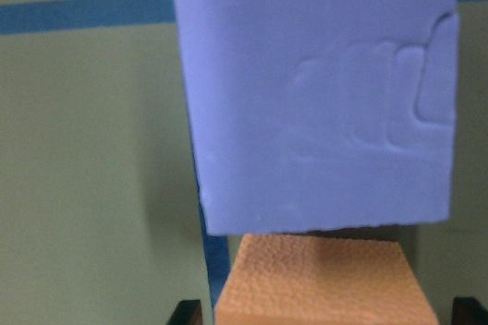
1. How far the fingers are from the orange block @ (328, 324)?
4.7 centimetres
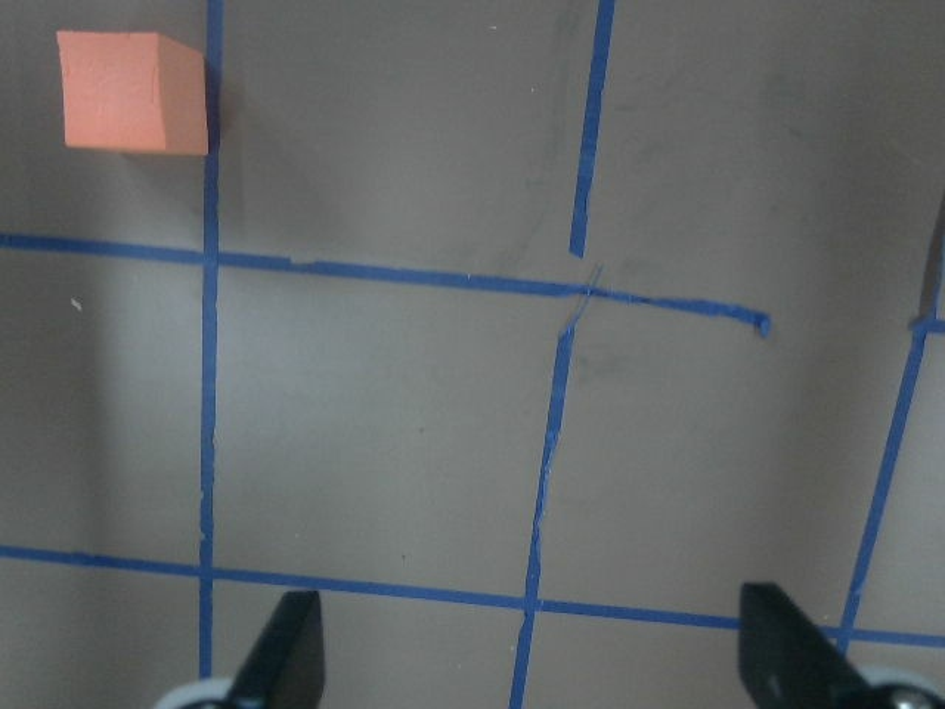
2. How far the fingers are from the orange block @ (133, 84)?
36.8 centimetres
